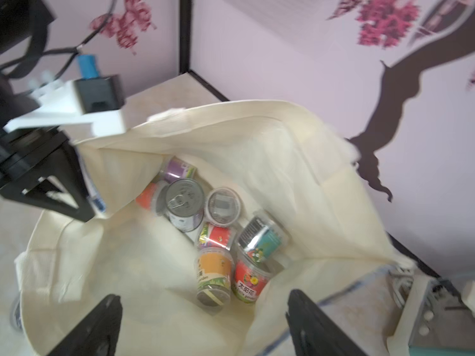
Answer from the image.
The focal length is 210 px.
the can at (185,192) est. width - 2.7 inches
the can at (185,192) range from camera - 16.1 inches
